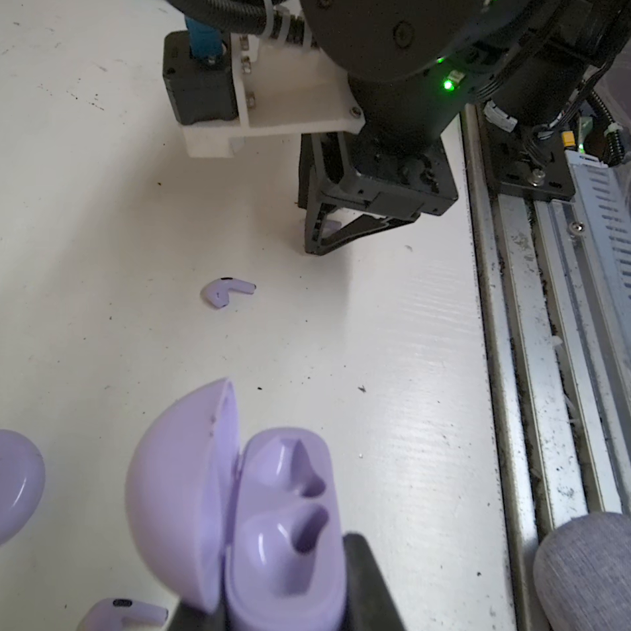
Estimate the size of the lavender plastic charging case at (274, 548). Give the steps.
True size ≈ 4.6 cm
Edges: (159, 416), (340, 623)
Size in pixels = √((340 - 159)² + (623 - 416)²) = 275 px
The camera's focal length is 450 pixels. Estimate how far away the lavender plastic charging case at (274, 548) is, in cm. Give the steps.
Distance = focal length × true size / size in pixels = 450 × 4.6 / 275 = 7.5 cm
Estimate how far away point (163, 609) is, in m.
0.196
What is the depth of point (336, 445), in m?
0.245
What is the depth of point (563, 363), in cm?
29.1
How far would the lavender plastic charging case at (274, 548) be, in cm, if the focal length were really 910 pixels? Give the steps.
Distance = focal length × true size / size in pixels = 910 × 4.6 / 275 = 15.2 cm
